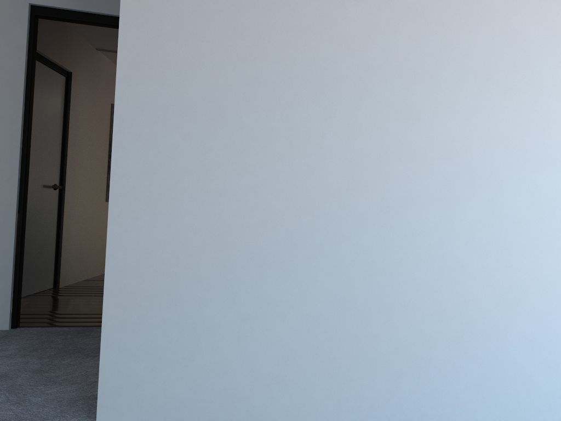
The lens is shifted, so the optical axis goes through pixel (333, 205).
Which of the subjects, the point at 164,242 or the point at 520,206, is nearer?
the point at 164,242

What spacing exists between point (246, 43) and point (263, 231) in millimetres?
737

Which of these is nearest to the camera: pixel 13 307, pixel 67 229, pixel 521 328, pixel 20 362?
pixel 521 328

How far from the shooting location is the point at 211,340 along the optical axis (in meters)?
1.86

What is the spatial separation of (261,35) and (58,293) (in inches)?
142

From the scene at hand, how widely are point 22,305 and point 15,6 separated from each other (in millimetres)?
2218

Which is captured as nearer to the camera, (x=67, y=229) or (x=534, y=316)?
(x=534, y=316)

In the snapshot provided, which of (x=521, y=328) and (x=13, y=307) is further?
(x=13, y=307)

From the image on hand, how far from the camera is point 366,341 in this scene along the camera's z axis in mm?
1911

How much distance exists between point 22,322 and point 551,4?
366cm

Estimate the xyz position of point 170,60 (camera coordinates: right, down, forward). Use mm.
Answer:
(-629, -563, 1863)

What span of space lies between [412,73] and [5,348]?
262 centimetres

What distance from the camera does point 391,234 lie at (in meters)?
1.93

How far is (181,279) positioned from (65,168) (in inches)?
139

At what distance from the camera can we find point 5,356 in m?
2.53

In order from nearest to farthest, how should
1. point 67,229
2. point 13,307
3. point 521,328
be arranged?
point 521,328 → point 13,307 → point 67,229

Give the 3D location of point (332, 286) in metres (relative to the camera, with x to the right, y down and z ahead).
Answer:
(0.00, 0.32, 1.90)

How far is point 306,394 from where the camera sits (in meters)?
1.89

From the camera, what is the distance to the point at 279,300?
1884 millimetres

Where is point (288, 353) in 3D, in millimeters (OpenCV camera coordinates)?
(-175, 577, 1884)

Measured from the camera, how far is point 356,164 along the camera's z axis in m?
1.92

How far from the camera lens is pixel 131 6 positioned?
185 cm

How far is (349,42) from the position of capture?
192 cm
